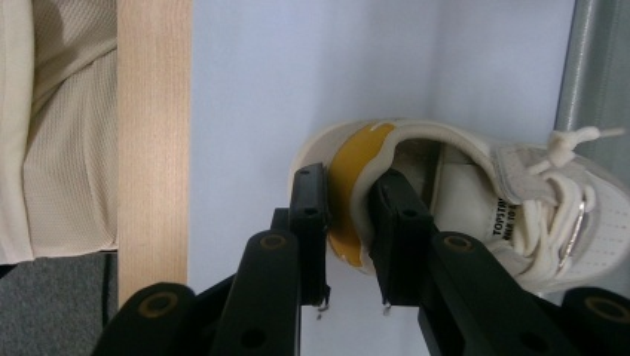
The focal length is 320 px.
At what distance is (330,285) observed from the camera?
0.641 ft

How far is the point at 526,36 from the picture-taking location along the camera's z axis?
0.618ft

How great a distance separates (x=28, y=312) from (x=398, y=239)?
3.689 feet

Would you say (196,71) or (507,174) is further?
(196,71)

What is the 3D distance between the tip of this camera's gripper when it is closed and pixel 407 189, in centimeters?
2.8

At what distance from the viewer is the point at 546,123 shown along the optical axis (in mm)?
199

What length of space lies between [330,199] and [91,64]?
0.217 meters

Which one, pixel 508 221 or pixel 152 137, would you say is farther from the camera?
pixel 152 137

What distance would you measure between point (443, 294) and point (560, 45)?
206 millimetres

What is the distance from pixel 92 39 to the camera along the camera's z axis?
21.8 cm

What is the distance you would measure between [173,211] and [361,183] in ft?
0.462

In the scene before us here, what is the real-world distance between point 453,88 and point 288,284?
16.9cm

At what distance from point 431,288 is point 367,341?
0.507ft

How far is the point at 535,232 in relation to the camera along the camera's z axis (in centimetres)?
10.6

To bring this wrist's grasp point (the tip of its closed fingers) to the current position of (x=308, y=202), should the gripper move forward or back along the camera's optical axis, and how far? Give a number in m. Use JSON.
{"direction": "back", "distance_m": 0.027}

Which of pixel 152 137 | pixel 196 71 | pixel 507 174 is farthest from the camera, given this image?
pixel 152 137

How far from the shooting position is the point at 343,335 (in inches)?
7.97

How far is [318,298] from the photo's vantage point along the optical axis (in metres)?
0.081

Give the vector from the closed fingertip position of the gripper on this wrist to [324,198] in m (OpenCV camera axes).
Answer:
(-0.006, -0.001, -0.023)

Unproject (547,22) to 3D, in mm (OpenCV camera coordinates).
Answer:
(137, -91, 189)

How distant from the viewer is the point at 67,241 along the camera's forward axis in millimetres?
244

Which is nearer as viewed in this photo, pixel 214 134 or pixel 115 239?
pixel 214 134

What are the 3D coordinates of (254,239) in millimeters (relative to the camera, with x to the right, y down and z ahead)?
(-14, 14, 75)

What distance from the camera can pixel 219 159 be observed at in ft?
0.570

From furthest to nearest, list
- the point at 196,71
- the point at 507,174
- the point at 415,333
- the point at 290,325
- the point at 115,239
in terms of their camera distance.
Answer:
1. the point at 115,239
2. the point at 415,333
3. the point at 196,71
4. the point at 507,174
5. the point at 290,325

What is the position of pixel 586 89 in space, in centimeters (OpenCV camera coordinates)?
(16.3, -5.3, 19.2)

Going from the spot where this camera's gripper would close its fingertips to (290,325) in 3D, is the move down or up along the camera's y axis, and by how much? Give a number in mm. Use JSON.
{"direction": "down", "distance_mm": 17}
